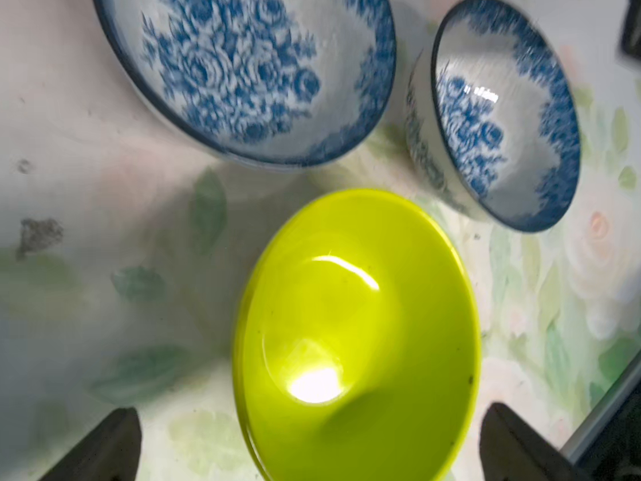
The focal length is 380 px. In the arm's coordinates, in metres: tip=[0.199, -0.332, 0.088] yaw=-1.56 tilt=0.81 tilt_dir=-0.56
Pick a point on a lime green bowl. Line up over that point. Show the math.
Lime green bowl: pixel (357, 344)
Going straight down, the gripper lands at: (215, 352)
Gap right in the picture ≈ 0.065 m
Gap up in the picture ≈ -0.001 m
Picture right, in the arm's axes = (cos(yaw), sin(yaw)) = (cos(-1.56), sin(-1.56)) = (0.011, -1.000)
Picture up, in the arm's axes = (-sin(yaw), cos(yaw)) = (1.000, 0.011)
Move = gap right × picture right + gap up × picture up = 0.065 × (0.011, -1.000) + (-0.001) × (1.000, 0.011) = (0.000, -0.065) m
New position = tip + move = (0.199, -0.332) + (0.000, -0.065) = (0.199, -0.397) m
Length of the move = √(0.000² + (-0.065)²) = 0.065 m
Already lined up (within 0.02 m)? 0.065 ≥ 0.02, so no
